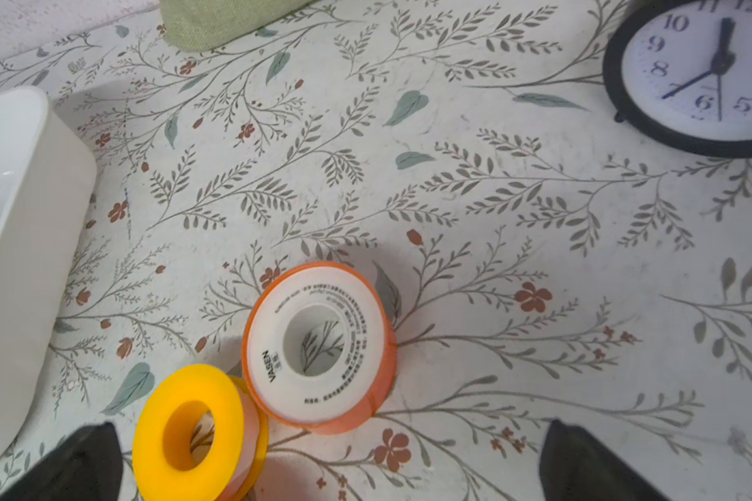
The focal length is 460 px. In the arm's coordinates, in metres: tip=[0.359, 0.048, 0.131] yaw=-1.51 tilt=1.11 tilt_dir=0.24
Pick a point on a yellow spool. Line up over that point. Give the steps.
Yellow spool: pixel (178, 484)
Where the gripper would land: (427, 498)
Error right in the picture ≈ -0.105 m
Error up in the picture ≈ 0.004 m
Picture right, in the arm's axes = (cos(yaw), sin(yaw)) = (cos(-1.51), sin(-1.51)) = (0.061, -0.998)
Picture up, in the arm's axes = (-sin(yaw), cos(yaw)) = (0.998, 0.061)
Move = error right × picture right + error up × picture up = -0.105 × (0.061, -0.998) + 0.004 × (0.998, 0.061) = (-0.002, 0.105) m
Target = tip + move = (0.359, 0.048) + (-0.002, 0.105) = (0.357, 0.153) m
Distance to move = √((-0.002)² + 0.105²) = 0.105 m
Lined up to begin with (within 0.02 m)? 0.105 ≥ 0.02, so no
